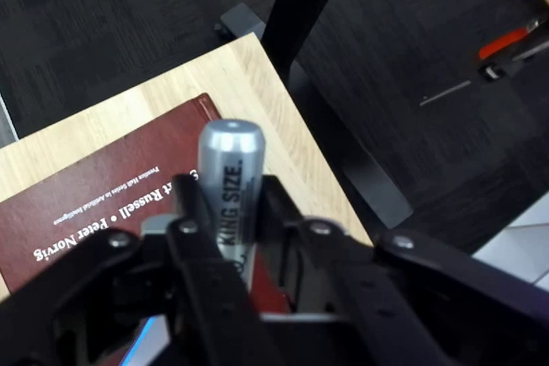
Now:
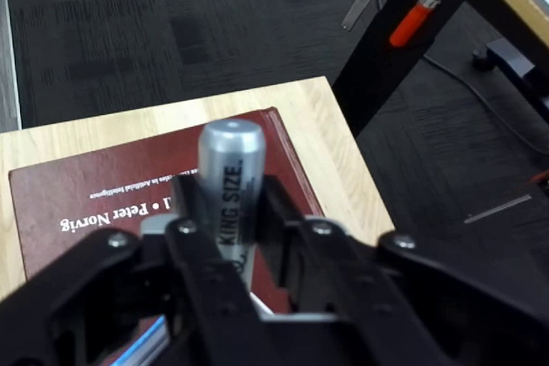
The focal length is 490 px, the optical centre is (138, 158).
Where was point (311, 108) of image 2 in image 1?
[244, 71]
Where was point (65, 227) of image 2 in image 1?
[38, 257]
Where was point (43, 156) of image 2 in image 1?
[6, 182]
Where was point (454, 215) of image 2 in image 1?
[431, 58]
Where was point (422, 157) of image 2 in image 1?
[394, 4]
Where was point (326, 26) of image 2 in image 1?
out of view
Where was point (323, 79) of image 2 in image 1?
[252, 35]
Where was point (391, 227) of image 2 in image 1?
[331, 175]
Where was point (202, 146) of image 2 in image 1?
moved
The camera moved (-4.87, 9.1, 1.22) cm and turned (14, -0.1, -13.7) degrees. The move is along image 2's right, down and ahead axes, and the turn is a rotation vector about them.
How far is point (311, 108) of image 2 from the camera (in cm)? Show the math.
Same point in image 1: (244, 71)
Lens distortion: small
Without the rotation = (244, 71) rotated by (-14, 0.1, 13.7) degrees = (247, 218)
Shift in y = 218 - 108 = 110 px
Pixels from centre = 218 - 158 = 60 px
Depth = (focal length * move down - pixels from centre * move ahead) / shift = (490 * 9.1 - 60 * 1.22) / 110 = (4459 - 73.2) / 110 = 4385.8 / 110 = 39.9 cm
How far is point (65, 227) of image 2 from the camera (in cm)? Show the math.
Same point in image 1: (38, 257)
Lens distortion: small
Without the rotation = (38, 257) rotated by (-14, 0.1, 13.7) degrees = (-6, 360)
Shift in y = 360 - 227 = 133 px
Pixels from centre = 360 - 158 = 202 px
Depth = (focal length * move down - pixels from centre * move ahead) / shift = (490 * 9.1 - 202 * 1.22) / 133 = (4459 - 246.44) / 133 = 4212.56 / 133 = 31.7 cm
